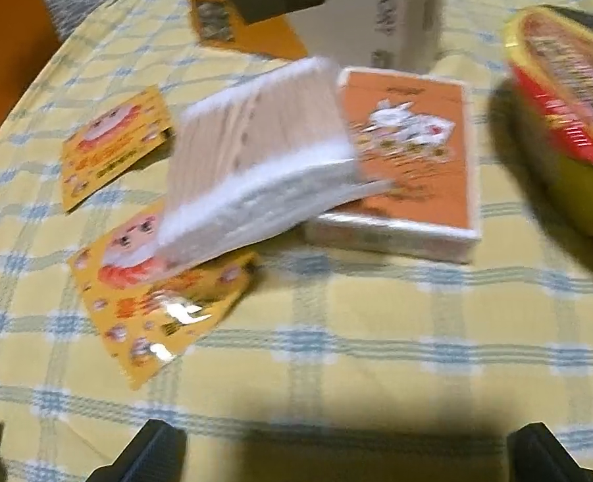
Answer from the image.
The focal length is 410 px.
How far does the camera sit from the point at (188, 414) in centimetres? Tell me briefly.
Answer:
The point at (188, 414) sits about 11.4 centimeters away.
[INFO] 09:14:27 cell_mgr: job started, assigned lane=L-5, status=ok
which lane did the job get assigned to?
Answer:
The job was assigned to lane L-5.
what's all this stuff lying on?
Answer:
A yellow and blue checked cloth
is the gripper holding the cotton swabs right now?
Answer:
No, nothing is between the gripper tips.
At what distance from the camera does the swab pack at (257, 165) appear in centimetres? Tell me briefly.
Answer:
It's 12.5 centimeters away.
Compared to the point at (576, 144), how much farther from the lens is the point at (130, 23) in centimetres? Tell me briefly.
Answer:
By about 18.6 centimeters.
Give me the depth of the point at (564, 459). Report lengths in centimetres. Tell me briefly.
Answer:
Roughly 6.9 centimeters from the viewpoint.
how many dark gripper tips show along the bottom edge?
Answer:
Two dark tips show, one on each side.
